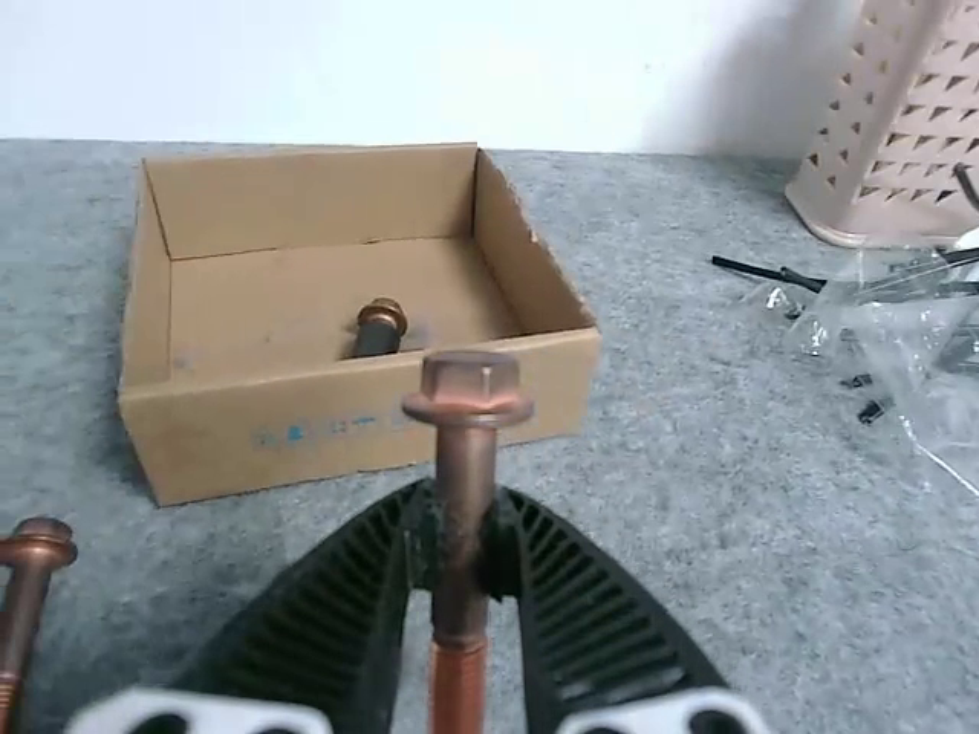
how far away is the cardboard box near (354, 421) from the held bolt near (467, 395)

4.8 in

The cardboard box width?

6.0 in

